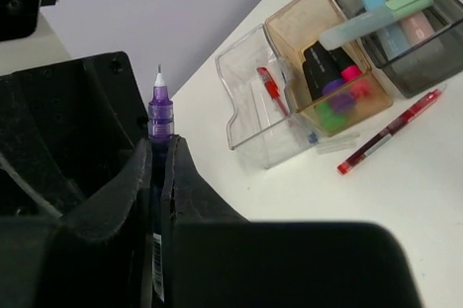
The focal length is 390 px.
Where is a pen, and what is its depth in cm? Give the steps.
Position in the image: (429, 99)
Edges: (339, 172), (441, 89)
Size in the image = sqrt((441 - 339)**2 + (172 - 89)**2) = 132 px
Actual size ~ 11.8 cm
Depth = focal length * actual size / size in the image = 390 * 11.8 / 132 = 34.9 cm
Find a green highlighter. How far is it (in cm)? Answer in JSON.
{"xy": [332, 121], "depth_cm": 39.2}
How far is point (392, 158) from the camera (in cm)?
35.4
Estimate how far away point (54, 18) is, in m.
0.59
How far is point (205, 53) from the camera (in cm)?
68.7
